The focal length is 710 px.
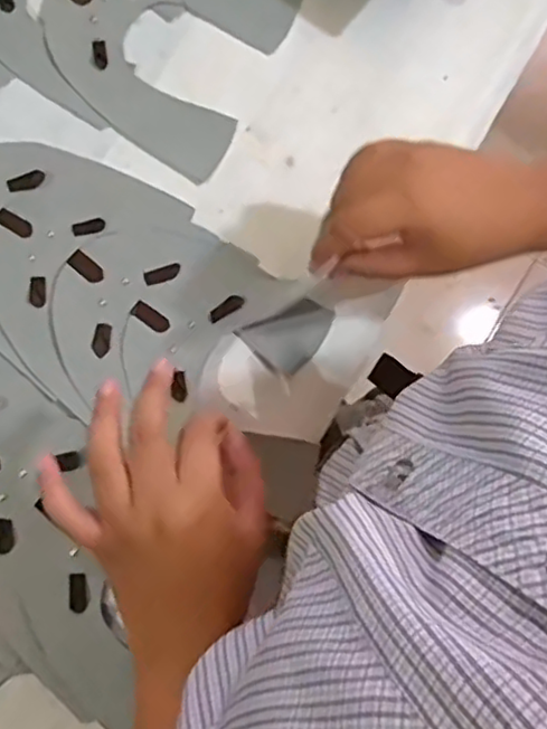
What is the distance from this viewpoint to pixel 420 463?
27.6 cm

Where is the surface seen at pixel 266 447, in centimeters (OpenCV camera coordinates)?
(-0.6, 5.0, 46.2)

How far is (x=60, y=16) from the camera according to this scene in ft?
1.52

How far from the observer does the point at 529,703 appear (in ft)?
0.54

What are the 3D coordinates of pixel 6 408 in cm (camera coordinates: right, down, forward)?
(-17.5, 2.6, 45.9)

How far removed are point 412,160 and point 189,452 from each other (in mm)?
180

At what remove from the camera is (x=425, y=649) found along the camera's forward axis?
18.5 centimetres

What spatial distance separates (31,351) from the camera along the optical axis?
0.46 meters

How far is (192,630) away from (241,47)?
0.37 metres

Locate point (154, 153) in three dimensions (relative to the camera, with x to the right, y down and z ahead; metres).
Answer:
(-0.083, -0.148, 0.472)

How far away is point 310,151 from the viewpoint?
477 millimetres

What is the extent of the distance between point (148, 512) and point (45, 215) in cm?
23.4

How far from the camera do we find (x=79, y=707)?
1.469 feet

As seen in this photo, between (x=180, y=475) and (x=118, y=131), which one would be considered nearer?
(x=180, y=475)

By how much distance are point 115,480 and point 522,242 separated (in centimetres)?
23.0

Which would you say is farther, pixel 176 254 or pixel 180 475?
pixel 176 254

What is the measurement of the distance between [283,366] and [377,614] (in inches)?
10.74

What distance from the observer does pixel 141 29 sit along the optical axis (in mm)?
471

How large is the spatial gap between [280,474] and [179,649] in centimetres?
15.0

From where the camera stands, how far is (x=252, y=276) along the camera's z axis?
1.542 feet
